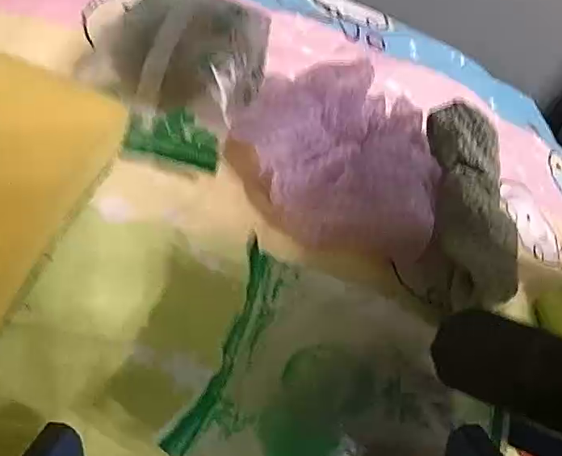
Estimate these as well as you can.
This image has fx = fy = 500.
distance from camera to point (91, 423)?
=> 0.123 m
Work out how far point (90, 355) is from point (91, 423).
=> 0.020 m
Which is nearer in depth, point (123, 332) or point (281, 140)?
=> Point (123, 332)
Depth-wise, point (434, 381) or point (386, 291): which comes first?
=> Point (434, 381)
How much distance lies between point (281, 140) and point (309, 128), point to point?
=> 0.019 m
Depth to point (90, 355), please.
=> 0.134 m
How far back from the lens is point (309, 128)?
=> 0.212 m
